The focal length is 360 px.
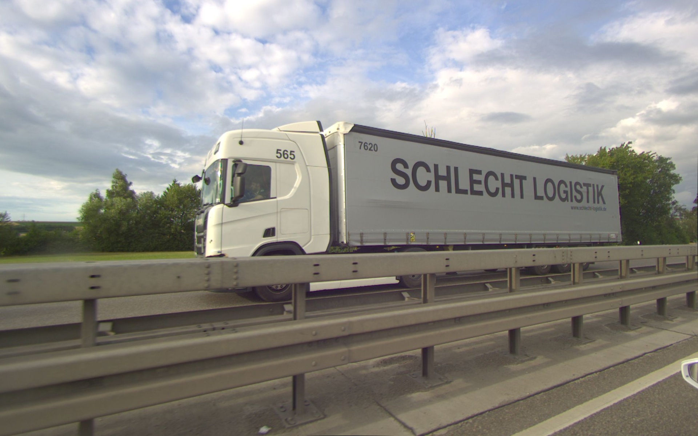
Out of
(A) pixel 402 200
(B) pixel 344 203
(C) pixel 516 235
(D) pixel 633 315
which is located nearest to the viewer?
(D) pixel 633 315

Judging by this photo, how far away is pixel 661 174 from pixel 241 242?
50.1 metres

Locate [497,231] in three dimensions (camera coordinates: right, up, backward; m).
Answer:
(4.58, -0.33, -11.25)

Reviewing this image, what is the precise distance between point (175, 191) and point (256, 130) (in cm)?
7168

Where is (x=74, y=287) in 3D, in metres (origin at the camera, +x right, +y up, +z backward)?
(-7.58, -1.76, -9.78)

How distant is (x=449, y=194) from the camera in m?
10.2

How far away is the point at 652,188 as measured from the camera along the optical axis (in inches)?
1591

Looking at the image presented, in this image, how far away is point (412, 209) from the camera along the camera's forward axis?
372 inches

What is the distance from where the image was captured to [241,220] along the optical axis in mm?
7288

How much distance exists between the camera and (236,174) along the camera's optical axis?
289 inches

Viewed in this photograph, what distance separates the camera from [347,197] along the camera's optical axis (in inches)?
335

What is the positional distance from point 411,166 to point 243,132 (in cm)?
439

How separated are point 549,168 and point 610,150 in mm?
29517

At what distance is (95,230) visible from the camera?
64.0 m

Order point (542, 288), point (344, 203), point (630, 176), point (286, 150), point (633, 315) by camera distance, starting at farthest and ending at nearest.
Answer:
point (630, 176) > point (344, 203) > point (286, 150) > point (633, 315) > point (542, 288)

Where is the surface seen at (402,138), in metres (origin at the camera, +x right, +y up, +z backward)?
(1.33, 2.07, -9.40)

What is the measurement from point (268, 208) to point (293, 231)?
73cm

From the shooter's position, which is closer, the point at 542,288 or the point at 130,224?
the point at 542,288

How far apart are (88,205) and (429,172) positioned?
7088cm

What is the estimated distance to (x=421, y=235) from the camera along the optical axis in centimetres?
956

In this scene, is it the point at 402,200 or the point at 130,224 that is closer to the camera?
the point at 402,200

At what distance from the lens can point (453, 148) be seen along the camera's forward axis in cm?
1049
